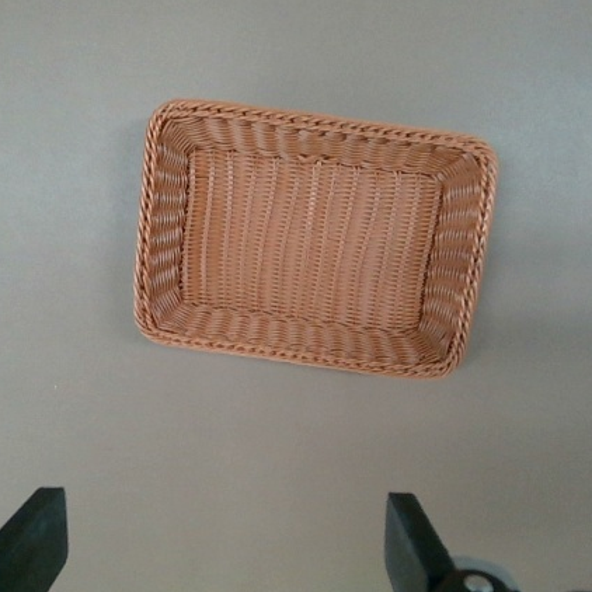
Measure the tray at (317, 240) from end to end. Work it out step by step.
Physical span ≈ 34.1 cm
Edges: (140, 215), (481, 262)
Span in pixels = √((481 − 140)² + (262 − 215)²) = 344 px
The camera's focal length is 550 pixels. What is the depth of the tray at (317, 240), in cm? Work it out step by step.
Distance from the camera = focal length × physical span / span in pixels = 550 × 34.1 / 344 = 54.5 cm
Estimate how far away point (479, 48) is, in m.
0.557
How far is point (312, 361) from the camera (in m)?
0.570
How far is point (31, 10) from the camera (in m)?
0.567
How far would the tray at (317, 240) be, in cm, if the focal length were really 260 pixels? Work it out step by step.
Distance from the camera = focal length × physical span / span in pixels = 260 × 34.1 / 344 = 25.8 cm
